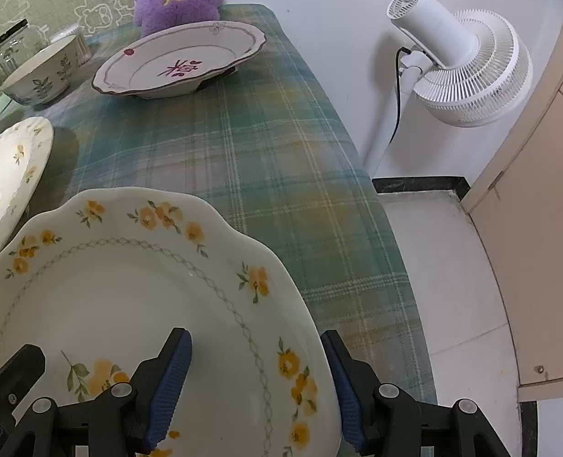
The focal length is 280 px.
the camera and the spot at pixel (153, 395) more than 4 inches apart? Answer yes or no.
No.

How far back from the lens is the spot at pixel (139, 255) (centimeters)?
Estimated at 13 centimeters.

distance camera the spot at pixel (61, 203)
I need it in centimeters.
Roughly 17 centimeters from the viewpoint.

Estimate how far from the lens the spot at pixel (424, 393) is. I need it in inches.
Close to 4 inches.

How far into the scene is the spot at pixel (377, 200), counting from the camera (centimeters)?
Maybe 17 centimeters.

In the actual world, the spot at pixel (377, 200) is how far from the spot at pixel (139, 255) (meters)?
~0.14 meters

